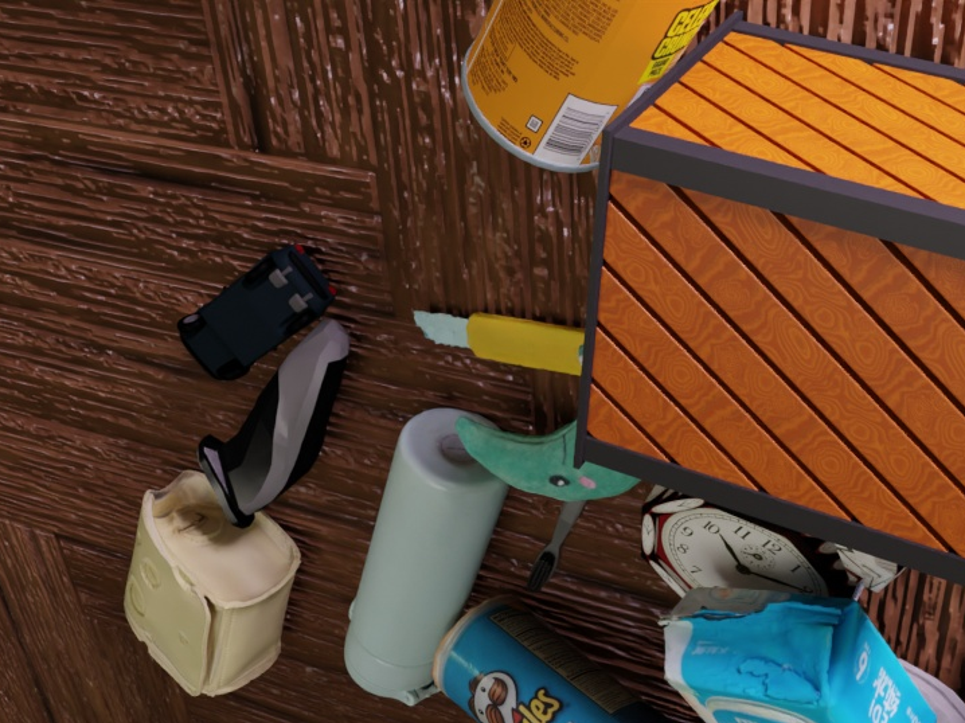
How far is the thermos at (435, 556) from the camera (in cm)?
72.7
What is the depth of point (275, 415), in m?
0.685
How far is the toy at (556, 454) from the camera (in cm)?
62.3
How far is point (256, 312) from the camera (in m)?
0.668
